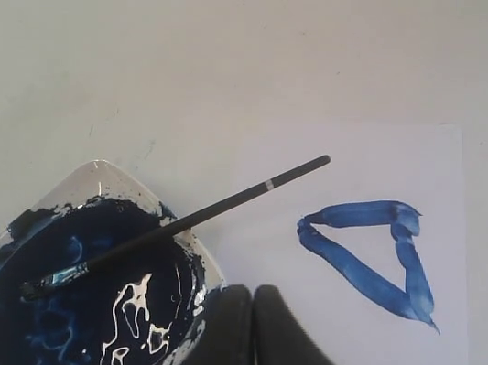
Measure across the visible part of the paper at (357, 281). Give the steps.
Physical size ≈ 17.9 cm
Endpoints: (244, 284), (465, 279)
Size in the image = √((465 − 244)² + (284 − 279)²) = 221 px
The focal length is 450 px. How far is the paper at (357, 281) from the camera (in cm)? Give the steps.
Distance from the camera = focal length × physical size / size in the image = 450 × 17.9 / 221 = 36.4 cm
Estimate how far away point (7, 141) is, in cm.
55.2
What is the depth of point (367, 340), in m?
0.354
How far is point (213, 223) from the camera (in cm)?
43.4
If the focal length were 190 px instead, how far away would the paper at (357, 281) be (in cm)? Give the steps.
Distance from the camera = focal length × physical size / size in the image = 190 × 17.9 / 221 = 15.4 cm
